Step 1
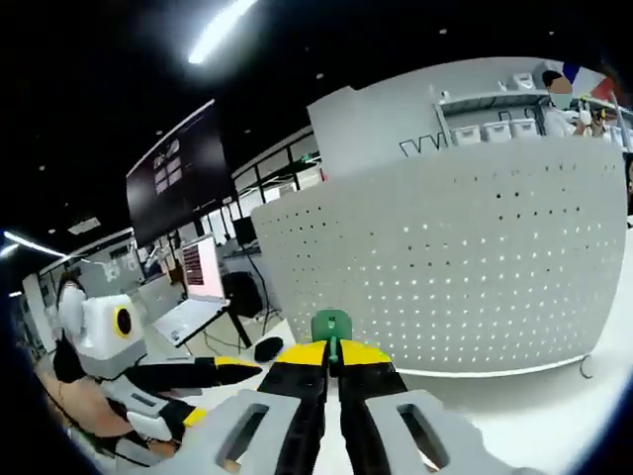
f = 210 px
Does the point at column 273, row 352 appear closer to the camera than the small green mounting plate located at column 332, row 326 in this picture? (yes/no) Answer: no
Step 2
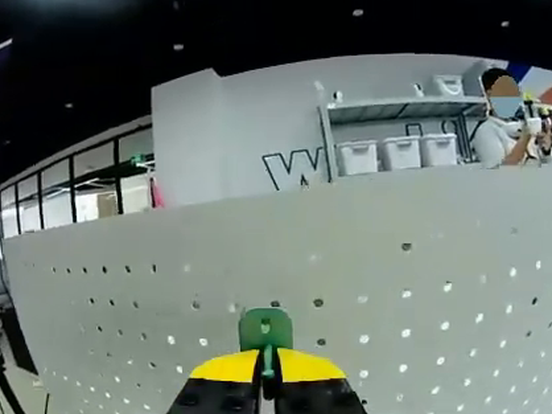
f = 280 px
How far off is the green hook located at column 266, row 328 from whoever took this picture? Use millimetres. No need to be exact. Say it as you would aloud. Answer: one hundred eighteen millimetres
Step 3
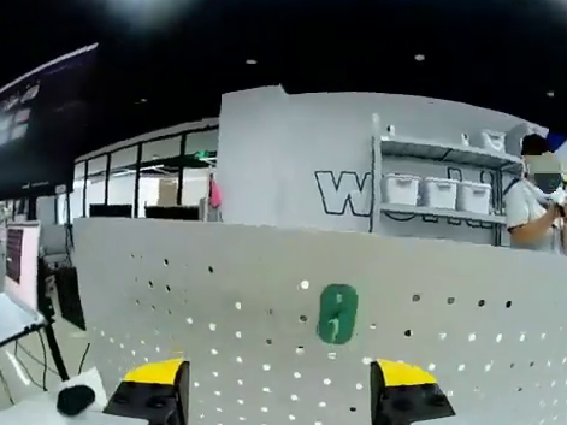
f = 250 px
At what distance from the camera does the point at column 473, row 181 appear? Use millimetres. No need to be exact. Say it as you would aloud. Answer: two thousand one hundred eighty-three millimetres
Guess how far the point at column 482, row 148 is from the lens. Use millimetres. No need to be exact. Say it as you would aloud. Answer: one thousand seven hundred thirty-eight millimetres
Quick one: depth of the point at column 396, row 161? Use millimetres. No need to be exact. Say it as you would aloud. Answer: two thousand three hundred eighty-eight millimetres
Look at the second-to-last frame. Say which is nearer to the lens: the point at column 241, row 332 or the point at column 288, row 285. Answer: the point at column 241, row 332
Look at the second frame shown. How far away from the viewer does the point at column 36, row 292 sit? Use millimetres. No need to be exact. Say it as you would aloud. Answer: two hundred four millimetres
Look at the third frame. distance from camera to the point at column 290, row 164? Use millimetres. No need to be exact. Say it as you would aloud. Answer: two thousand seven hundred thirty millimetres
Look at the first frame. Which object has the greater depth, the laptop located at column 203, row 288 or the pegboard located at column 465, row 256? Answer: the laptop
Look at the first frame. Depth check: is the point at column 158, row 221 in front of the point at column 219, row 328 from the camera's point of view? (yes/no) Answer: yes
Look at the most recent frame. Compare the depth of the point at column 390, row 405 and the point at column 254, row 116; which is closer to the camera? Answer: the point at column 390, row 405
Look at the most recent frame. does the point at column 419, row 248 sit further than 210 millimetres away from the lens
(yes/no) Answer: no
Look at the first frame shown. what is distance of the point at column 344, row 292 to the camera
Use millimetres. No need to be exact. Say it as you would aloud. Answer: three hundred fifty-nine millimetres
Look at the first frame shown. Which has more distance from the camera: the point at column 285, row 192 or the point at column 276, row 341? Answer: the point at column 285, row 192
